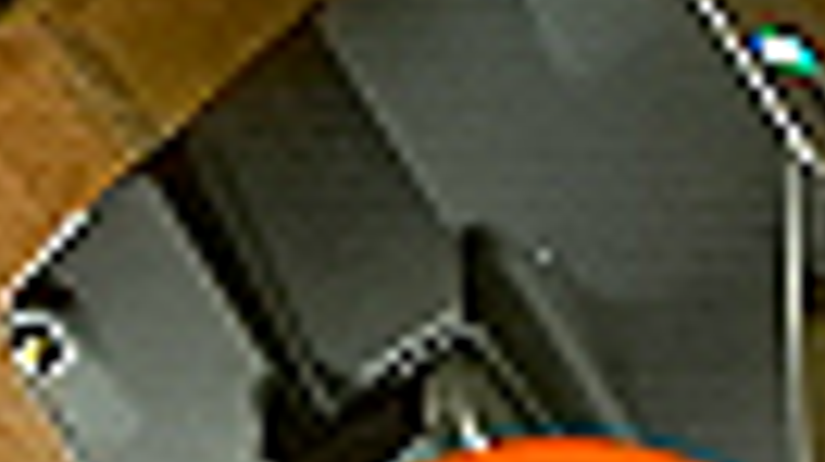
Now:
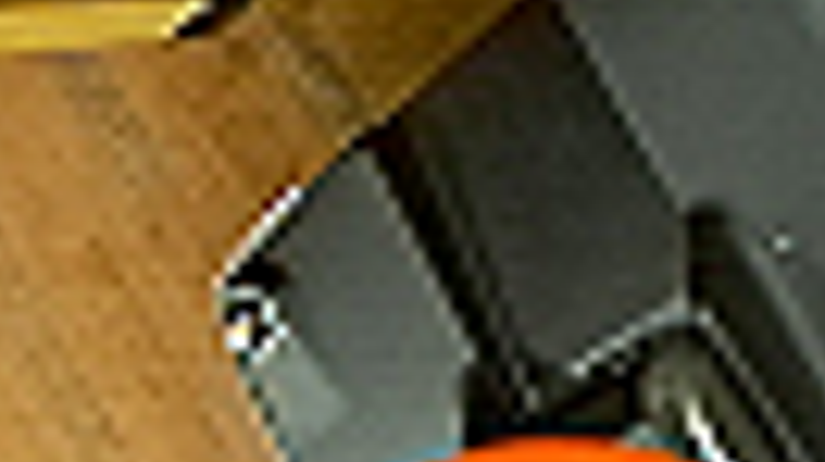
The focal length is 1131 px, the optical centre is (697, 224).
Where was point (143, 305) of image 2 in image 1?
out of view
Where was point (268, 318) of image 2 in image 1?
[57, 339]
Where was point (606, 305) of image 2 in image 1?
[386, 317]
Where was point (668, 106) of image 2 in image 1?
[434, 138]
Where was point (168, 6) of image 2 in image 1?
out of view
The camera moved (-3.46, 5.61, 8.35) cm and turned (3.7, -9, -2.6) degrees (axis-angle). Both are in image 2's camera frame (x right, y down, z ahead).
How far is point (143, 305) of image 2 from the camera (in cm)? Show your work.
In image 1: out of view, so can't triangulate
Depth ≈ 131.6 cm
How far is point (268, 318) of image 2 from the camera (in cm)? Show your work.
In image 1: (57, 339)
Lens distortion: small
With the camera's turn undone = (57, 339) rotated by (-3.7, 9, 2.6) degrees = (265, 379)
Parallax in y = 379 − 318 = 61 px
Pixels from centre = 379 − 224 = 155 px
Depth = (focal length × move down − pixels from centre × move ahead) / parallax = (1131 × 5.61 − 155 × 8.35) / 61 = (6344.91 − 1294.25) / 61 = 5050.66 / 61 = 82.8 cm
